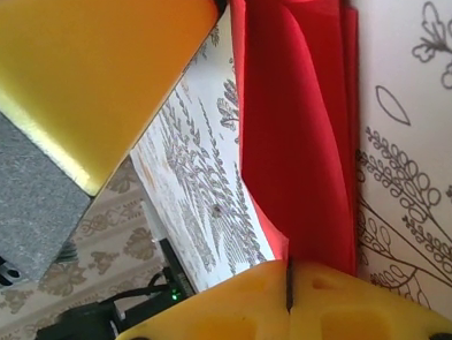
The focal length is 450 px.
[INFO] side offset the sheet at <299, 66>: 1 mm right
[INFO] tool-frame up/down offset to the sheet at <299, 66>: 49 mm up
